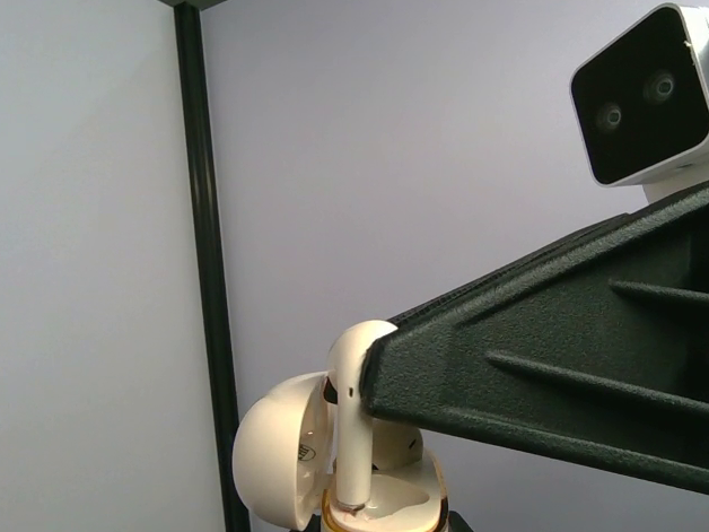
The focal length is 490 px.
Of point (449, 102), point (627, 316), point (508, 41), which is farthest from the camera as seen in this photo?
point (449, 102)

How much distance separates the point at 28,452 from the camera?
22.85 inches

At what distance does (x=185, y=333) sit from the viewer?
30.89 inches

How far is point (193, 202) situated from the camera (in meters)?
0.82

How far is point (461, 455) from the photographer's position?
635mm

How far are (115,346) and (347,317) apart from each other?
1.039 feet

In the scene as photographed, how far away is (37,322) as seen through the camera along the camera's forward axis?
0.60 m

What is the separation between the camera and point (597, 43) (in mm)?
524

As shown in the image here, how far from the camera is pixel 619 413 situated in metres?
0.09

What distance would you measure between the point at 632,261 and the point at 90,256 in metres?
0.69

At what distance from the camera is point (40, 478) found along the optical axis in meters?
0.59

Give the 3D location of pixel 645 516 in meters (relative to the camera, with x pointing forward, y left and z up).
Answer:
(0.526, -0.327, -0.282)

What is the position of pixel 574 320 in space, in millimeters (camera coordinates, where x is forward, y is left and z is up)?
(92, -42, -10)

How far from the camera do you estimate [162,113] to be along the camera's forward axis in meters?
0.78

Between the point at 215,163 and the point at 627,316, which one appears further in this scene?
the point at 215,163

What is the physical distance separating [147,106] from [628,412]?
806mm

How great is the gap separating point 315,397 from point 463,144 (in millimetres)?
557

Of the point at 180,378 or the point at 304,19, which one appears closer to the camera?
the point at 304,19

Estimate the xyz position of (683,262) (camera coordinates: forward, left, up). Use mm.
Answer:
(102, -72, 1)

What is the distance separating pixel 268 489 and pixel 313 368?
0.67 m

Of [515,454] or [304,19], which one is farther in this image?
[304,19]

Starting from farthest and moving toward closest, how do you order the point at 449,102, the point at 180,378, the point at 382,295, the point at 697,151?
the point at 180,378
the point at 382,295
the point at 449,102
the point at 697,151

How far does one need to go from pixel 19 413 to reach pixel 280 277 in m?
0.36
